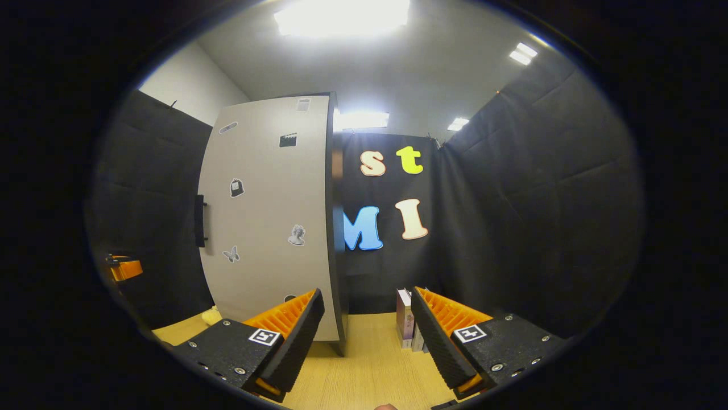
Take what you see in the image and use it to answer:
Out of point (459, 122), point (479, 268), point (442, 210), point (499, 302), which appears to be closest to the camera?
point (499, 302)

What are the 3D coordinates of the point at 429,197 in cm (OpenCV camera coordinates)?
(40.8, -8.6, 111.8)

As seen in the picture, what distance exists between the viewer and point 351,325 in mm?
630

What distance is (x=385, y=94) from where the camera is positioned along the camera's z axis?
1872mm

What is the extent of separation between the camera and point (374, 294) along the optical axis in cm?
91.6

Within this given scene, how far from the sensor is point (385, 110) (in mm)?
2198

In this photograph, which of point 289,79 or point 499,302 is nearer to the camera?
point 499,302

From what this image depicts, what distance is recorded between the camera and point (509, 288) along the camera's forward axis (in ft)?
1.788

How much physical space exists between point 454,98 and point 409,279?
241.9 cm

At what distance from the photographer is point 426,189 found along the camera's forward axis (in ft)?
3.738

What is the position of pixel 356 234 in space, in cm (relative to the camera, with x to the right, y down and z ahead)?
(-5.4, 16.4, 103.9)

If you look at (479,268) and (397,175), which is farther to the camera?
(397,175)

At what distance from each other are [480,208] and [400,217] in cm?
47.0

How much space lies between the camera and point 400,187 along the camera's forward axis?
114.9cm

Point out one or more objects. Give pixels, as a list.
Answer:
- handle [199, 220]
- door [267, 228]

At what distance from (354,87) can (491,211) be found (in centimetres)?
214.7

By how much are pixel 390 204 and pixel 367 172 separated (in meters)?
0.292

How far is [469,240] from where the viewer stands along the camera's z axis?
83.9cm
